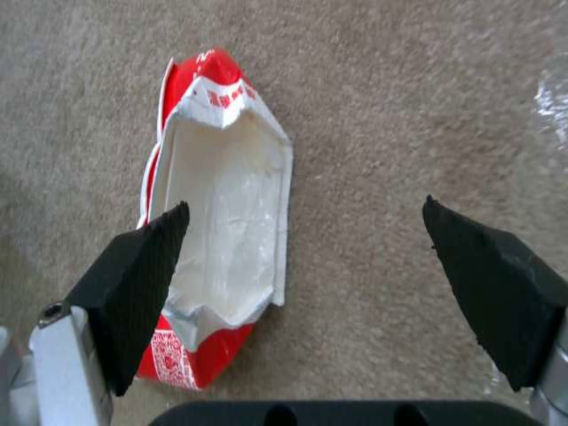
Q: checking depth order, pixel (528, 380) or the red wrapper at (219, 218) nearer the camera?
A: pixel (528, 380)
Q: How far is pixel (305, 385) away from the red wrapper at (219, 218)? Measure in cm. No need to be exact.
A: 8cm
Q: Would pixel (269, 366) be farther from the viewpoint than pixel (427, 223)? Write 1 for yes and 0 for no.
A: 1
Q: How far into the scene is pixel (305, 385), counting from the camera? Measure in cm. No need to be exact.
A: 16cm
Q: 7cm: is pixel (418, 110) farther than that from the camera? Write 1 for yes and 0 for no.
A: 1
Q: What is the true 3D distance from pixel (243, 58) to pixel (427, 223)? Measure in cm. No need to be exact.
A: 16cm
